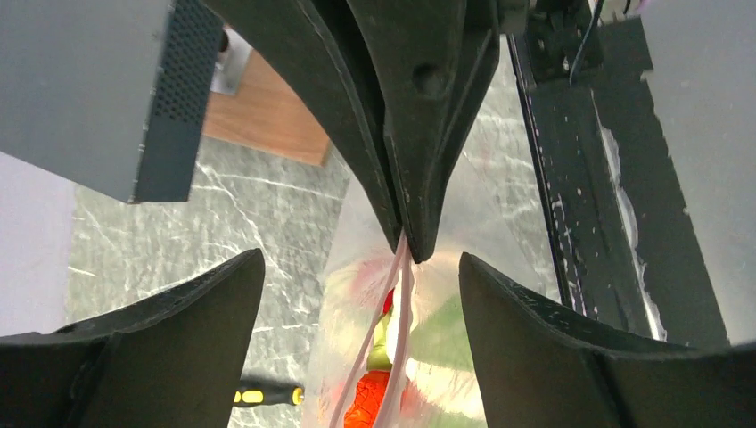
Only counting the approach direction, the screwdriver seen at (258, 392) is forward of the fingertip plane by 0.039 m.
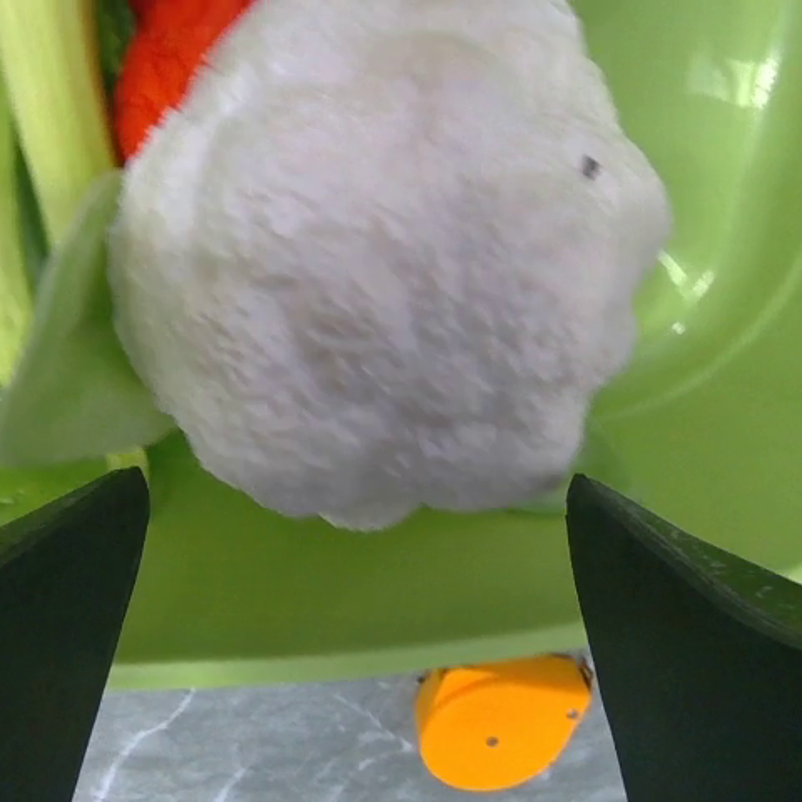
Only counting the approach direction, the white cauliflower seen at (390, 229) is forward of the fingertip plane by 0.017 m.
